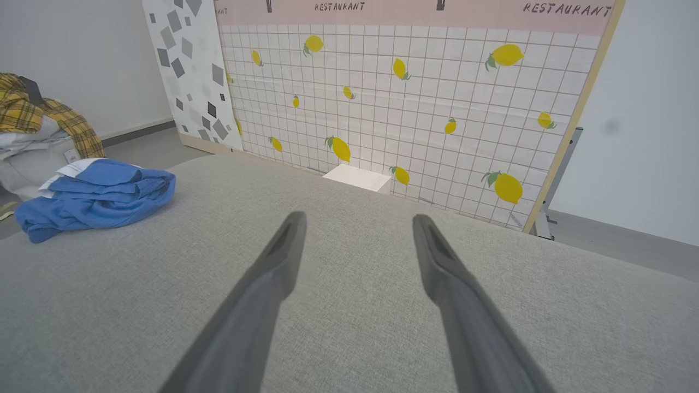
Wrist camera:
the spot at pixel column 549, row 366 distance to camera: 21 cm
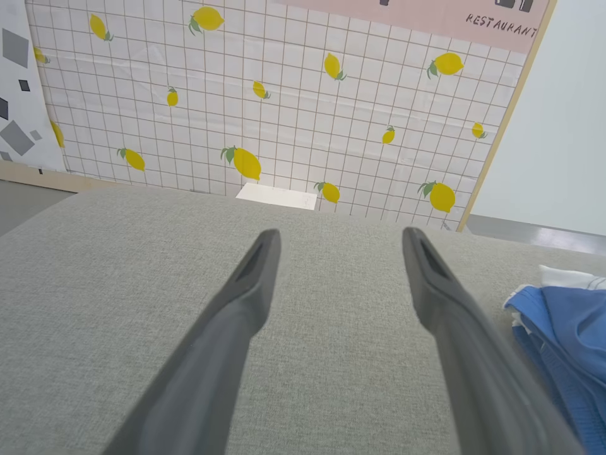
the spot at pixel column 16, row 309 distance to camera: 25 cm
